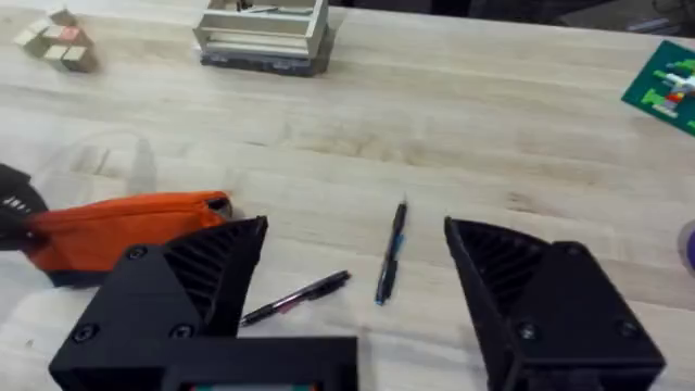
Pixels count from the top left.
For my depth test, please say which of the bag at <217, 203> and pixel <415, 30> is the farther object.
Pixel <415, 30>
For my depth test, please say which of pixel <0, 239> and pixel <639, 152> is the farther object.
Pixel <639, 152>
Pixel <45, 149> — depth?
About 588 millimetres
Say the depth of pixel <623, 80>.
About 600 millimetres
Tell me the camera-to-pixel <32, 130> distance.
About 606 millimetres
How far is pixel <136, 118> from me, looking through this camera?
About 609 millimetres
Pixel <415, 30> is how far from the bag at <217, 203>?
About 444 millimetres
